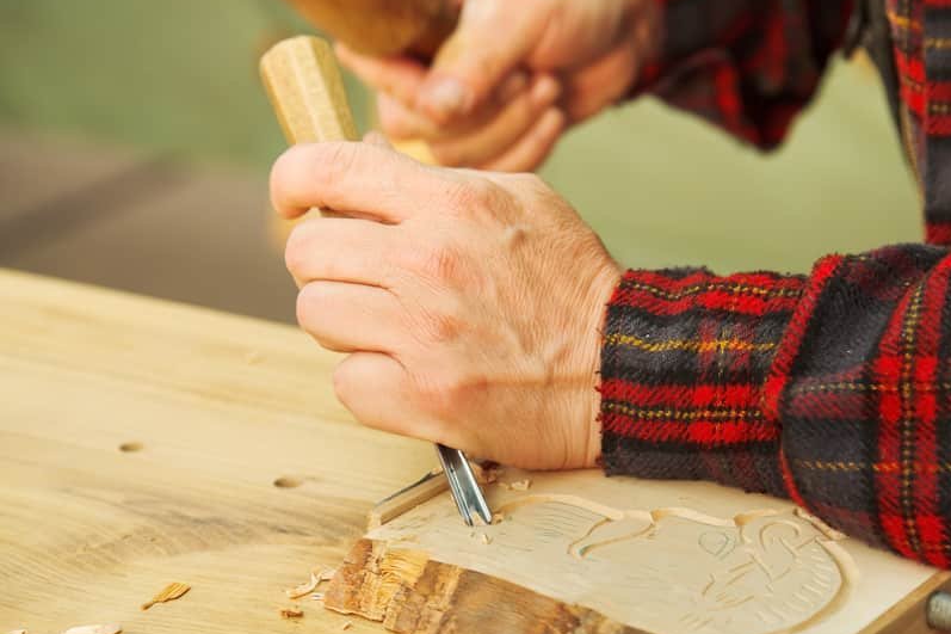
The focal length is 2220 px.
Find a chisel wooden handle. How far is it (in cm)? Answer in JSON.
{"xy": [306, 94], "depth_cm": 82.2}
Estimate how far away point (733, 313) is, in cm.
76.1
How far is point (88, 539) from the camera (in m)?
0.775
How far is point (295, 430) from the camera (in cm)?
85.4
